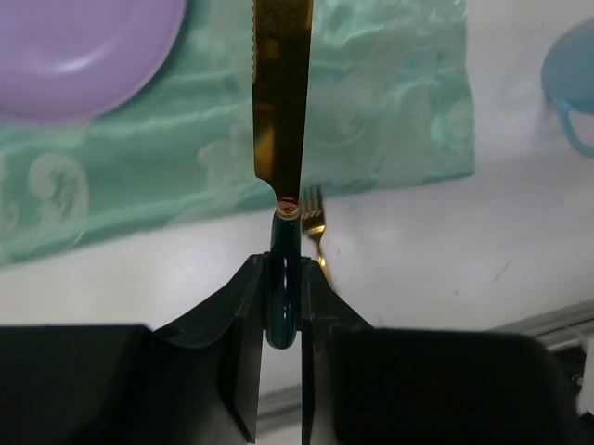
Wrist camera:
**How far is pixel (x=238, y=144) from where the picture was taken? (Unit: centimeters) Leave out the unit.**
28

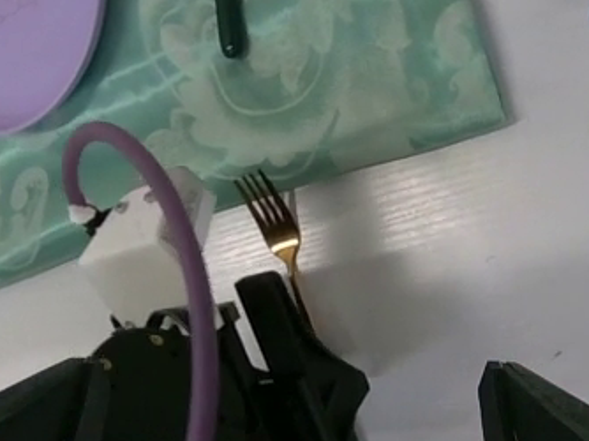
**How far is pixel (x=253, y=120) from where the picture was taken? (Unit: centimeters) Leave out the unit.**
42

